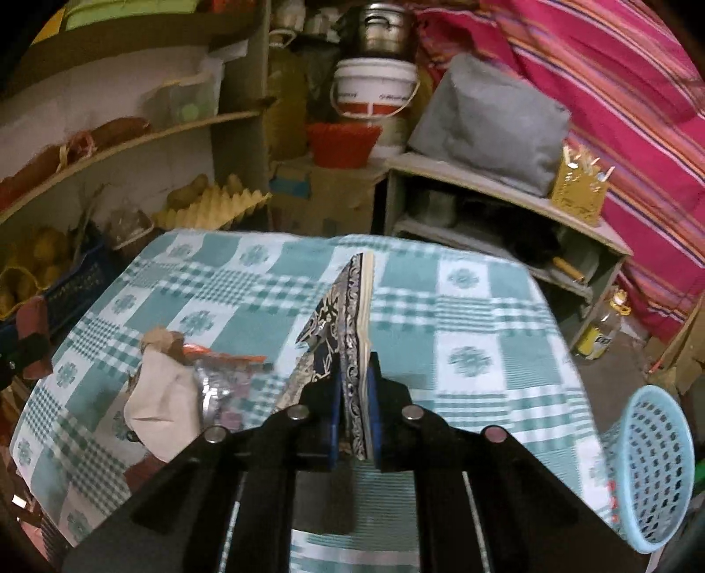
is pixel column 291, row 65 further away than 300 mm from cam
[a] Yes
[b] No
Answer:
a
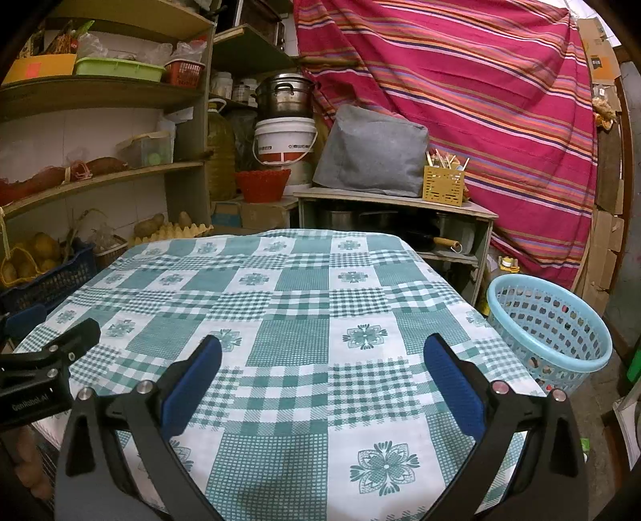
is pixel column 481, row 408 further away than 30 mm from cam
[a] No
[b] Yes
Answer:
b
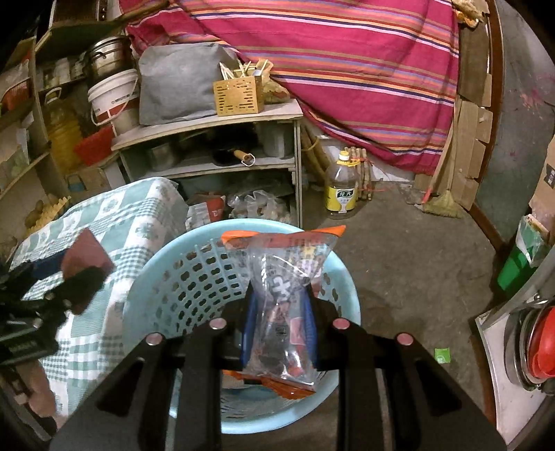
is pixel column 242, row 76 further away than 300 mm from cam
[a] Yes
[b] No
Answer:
a
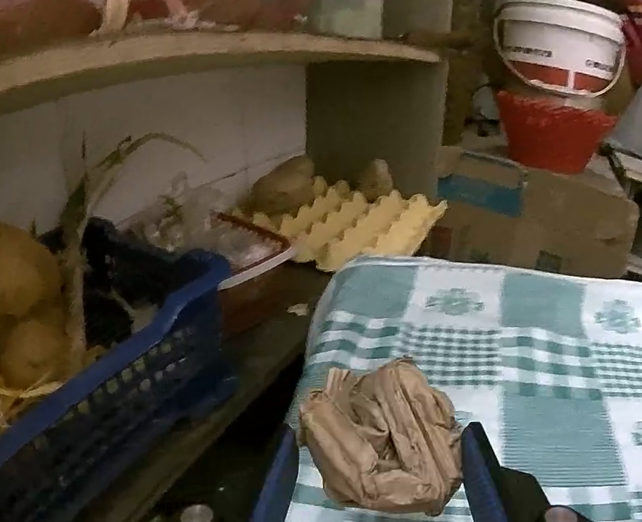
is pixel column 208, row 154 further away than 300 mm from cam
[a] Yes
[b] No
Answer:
a
